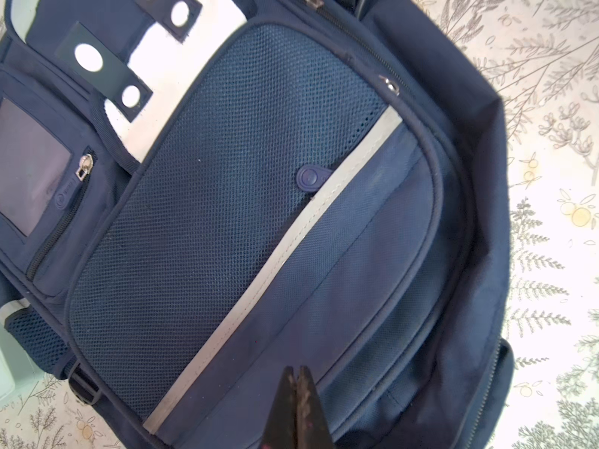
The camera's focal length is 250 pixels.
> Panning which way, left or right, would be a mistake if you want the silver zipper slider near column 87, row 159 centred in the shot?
right
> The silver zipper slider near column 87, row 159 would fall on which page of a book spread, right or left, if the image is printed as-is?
left
